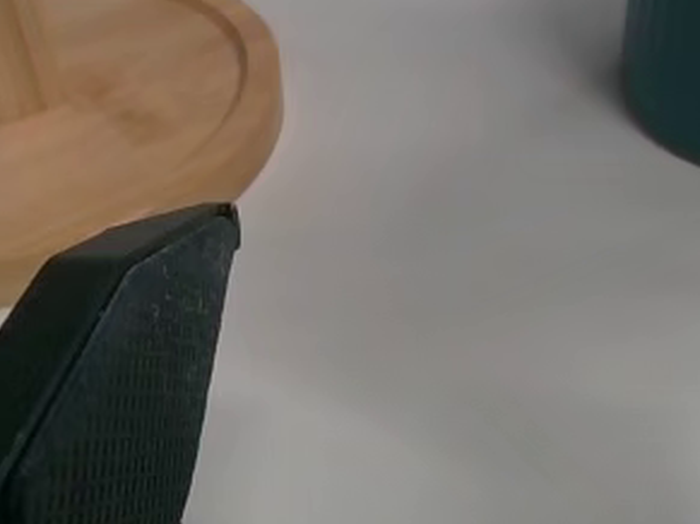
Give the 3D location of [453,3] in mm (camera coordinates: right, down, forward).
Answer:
(30, -76, 273)

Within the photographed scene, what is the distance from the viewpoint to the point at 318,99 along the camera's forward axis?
244 mm

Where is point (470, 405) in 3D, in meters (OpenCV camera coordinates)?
(0.022, 0.025, 0.169)

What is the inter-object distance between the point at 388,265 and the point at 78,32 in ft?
0.380

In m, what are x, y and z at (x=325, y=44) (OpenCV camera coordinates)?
(-0.006, -0.061, 0.262)

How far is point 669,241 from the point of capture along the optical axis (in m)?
0.198

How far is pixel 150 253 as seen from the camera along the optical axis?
3.25 inches

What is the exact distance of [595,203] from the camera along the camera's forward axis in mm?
208

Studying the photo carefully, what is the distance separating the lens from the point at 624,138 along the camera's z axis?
0.224 metres

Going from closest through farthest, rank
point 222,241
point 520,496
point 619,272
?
point 222,241 < point 520,496 < point 619,272

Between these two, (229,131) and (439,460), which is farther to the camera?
(229,131)

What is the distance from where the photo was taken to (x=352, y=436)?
167mm

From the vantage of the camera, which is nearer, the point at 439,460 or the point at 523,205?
the point at 439,460

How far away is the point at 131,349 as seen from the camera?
0.078m

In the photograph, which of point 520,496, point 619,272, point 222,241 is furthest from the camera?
point 619,272

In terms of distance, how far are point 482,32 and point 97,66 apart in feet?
0.337

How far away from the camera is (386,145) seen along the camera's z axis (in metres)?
0.229

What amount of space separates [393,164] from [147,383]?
0.149 meters

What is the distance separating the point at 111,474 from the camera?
0.074 metres

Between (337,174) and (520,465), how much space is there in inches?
3.54

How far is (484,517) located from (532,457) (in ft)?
0.046

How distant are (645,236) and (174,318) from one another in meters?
0.138
